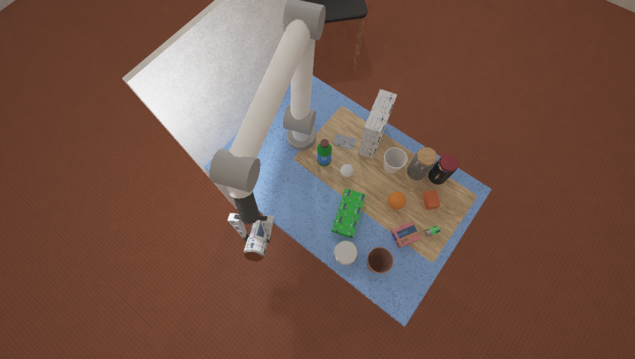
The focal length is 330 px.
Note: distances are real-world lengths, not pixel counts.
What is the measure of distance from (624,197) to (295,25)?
84.28 inches

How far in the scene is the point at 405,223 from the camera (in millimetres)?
1239

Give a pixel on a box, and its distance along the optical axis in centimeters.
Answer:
[405,234], 119.6 centimeters

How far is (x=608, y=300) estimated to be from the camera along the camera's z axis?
1709mm

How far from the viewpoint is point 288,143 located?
1.36 meters

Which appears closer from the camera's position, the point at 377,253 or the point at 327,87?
the point at 377,253

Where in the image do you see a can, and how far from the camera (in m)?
[255,243], 1.044 m

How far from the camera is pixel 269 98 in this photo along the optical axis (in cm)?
86.7

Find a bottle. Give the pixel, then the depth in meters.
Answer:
(324, 152), 1.219 meters

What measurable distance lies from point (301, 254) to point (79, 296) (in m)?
1.19

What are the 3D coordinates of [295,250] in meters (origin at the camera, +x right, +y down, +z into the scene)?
(-0.121, 0.391, 1.818)

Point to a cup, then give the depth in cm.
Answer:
(395, 159), 132.1 cm

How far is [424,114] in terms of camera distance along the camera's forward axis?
2.12 meters

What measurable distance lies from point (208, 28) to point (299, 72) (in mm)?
289

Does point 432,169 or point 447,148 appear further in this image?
point 447,148

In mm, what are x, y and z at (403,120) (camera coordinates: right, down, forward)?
(543, -372, 2102)

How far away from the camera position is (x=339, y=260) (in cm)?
115.9

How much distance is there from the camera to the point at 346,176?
1.28 m

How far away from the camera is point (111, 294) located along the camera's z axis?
174.7cm

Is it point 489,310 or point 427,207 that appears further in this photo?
point 489,310

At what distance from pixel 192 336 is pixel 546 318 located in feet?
5.87
